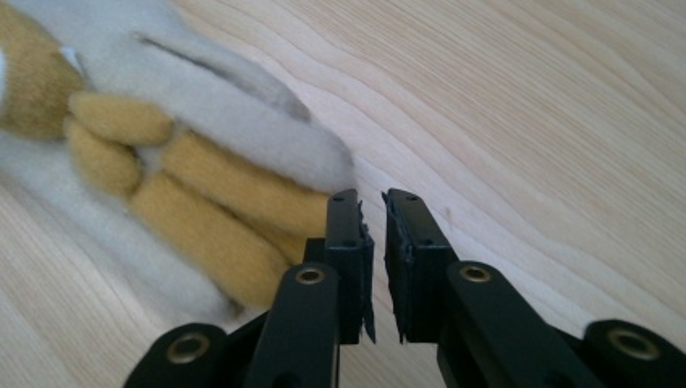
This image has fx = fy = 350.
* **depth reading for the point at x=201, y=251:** 12.2 centimeters.
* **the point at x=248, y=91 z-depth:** 12.8 centimeters.
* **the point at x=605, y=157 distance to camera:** 16.3 centimeters.
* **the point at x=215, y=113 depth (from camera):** 11.8 centimeters.
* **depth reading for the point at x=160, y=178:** 12.1 centimeters.
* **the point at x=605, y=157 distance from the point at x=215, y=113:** 17.2 centimeters.
